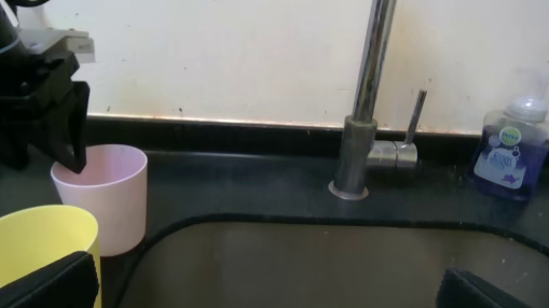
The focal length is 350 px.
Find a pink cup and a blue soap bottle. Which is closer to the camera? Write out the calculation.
Pink cup: at (107, 190), depth ≈ 28.6 cm
Blue soap bottle: at (519, 135), depth ≈ 42.0 cm
Compare the depths: 28.6 < 42.0
Closer: pink cup
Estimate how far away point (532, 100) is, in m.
0.418
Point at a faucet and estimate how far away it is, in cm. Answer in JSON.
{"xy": [366, 152], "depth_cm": 40.6}
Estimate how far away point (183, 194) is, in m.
0.429
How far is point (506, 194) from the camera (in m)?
0.450
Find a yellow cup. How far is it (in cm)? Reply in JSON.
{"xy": [42, 233], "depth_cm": 25.0}
